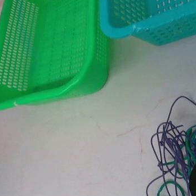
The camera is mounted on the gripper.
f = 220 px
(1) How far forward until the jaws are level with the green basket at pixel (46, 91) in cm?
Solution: 22.4 centimetres
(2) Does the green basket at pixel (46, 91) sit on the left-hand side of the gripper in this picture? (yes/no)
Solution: yes
